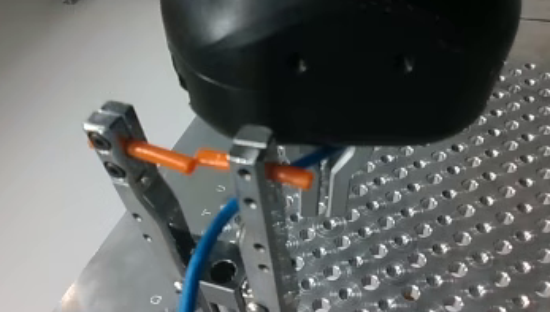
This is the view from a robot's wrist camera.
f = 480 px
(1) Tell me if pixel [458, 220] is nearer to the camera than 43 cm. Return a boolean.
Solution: True
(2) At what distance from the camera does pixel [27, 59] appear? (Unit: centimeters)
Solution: 188.3 cm from the camera.
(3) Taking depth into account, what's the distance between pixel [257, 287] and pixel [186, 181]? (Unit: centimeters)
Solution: Close to 21.5 cm.
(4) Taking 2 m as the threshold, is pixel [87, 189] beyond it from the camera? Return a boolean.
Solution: False
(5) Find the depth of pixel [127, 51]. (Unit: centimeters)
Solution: Its depth is about 182.4 cm.
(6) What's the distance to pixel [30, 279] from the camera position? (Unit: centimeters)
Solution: Somewhere near 119.8 cm.
